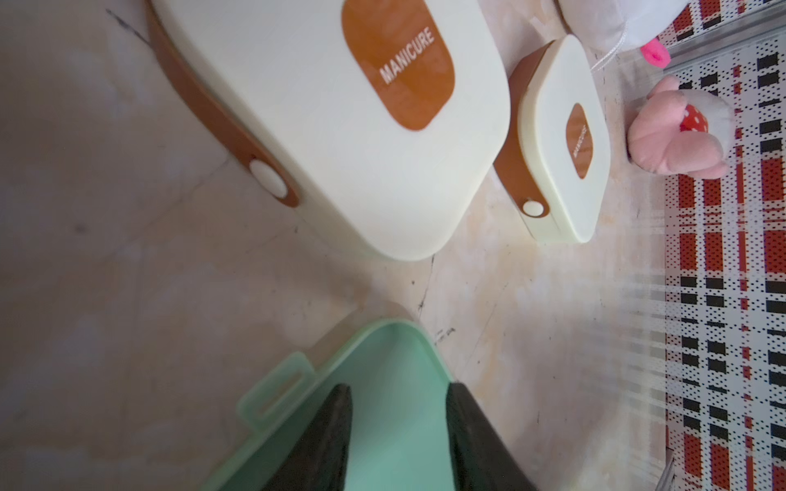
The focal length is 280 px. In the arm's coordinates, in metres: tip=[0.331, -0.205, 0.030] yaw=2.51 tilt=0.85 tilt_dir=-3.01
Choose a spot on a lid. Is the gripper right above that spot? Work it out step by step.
Lid: at (396, 424)
Spot straight below the gripper: (376, 387)
Gap right in the image ≈ 0.010 m
Gap up in the image ≈ -0.015 m
Image right, in the arm's axes = (cos(yaw), sin(yaw)) = (cos(2.51), sin(2.51)) = (-0.807, 0.590)
Image up, in the arm's axes = (-sin(yaw), cos(yaw)) = (-0.590, -0.807)
Move = gap right * image right + gap up * image up = 0.010 * (-0.807, 0.590) + (-0.015) * (-0.590, -0.807) = (0.001, 0.018) m
Goal = tip + move = (0.331, -0.205) + (0.001, 0.018) = (0.332, -0.187) m
Distance to move = sqrt(0.001^2 + 0.018^2) = 0.018 m
Lined up (within 0.02 m)? 0.018 < 0.02, so yes
